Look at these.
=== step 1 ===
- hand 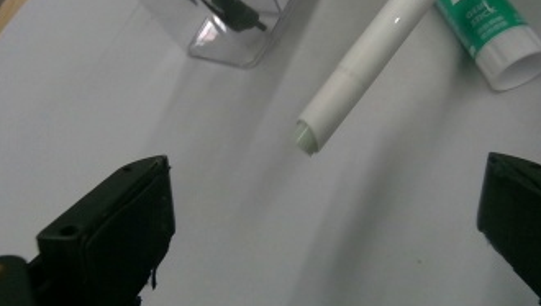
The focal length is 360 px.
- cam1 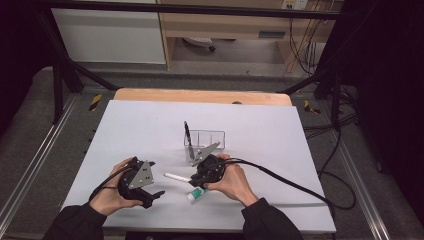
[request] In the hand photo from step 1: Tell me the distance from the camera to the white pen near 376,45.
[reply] 112mm
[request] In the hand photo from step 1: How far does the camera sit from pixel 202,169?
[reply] 201mm
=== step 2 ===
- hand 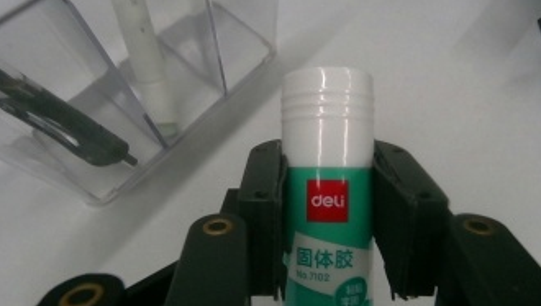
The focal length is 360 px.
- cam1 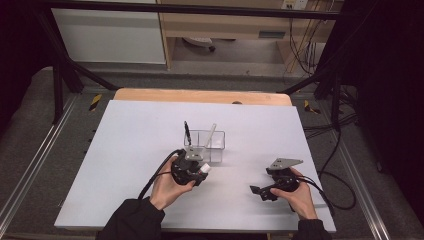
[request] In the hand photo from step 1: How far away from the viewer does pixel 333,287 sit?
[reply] 151mm
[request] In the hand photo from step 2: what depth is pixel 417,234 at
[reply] 67mm
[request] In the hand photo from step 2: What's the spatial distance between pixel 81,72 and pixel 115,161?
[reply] 59mm
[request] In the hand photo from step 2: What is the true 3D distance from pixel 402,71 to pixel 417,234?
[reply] 154mm
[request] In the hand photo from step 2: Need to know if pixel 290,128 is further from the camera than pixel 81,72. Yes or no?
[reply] no
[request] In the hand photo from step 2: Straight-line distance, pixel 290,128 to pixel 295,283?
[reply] 35mm
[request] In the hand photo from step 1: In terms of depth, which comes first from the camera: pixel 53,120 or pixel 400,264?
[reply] pixel 400,264
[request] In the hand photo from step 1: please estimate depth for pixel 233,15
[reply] 203mm
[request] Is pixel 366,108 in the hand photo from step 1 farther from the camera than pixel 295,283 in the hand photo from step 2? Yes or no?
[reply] yes
